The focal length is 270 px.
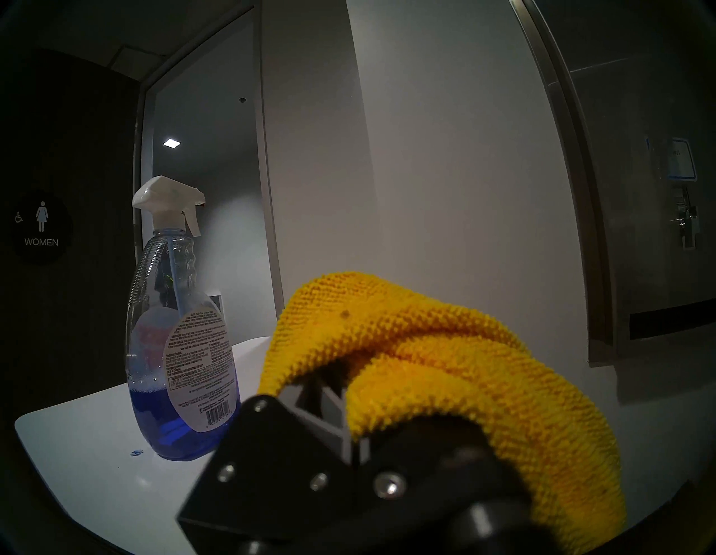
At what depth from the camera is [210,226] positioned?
3.191 meters

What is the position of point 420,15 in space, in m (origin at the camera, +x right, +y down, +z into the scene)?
(0.110, -0.456, 0.390)

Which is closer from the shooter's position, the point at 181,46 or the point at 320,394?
the point at 320,394

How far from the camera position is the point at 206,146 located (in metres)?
2.594

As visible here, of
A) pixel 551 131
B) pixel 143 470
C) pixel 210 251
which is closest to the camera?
pixel 143 470

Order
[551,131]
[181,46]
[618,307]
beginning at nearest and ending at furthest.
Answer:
[618,307] → [551,131] → [181,46]

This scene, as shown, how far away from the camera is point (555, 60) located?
0.289m

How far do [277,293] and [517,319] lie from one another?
0.698 metres

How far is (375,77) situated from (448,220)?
283 mm

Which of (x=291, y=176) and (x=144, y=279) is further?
(x=291, y=176)

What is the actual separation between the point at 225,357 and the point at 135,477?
0.140 metres

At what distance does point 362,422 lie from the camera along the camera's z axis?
0.067 m

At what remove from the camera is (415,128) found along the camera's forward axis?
41.2cm

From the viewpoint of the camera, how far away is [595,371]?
1.077 ft

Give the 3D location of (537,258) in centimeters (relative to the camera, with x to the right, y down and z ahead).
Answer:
(24.8, -2.7, 35.4)

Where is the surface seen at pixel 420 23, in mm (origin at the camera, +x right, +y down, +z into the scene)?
(109, -438, 392)

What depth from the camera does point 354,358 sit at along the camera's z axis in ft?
0.287

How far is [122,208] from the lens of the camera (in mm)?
1159

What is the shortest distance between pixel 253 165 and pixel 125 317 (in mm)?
2208

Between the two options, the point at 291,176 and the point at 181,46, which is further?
the point at 181,46

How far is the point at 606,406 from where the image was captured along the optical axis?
32.1cm

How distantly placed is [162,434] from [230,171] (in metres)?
3.358

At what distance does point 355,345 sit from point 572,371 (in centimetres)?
41.2
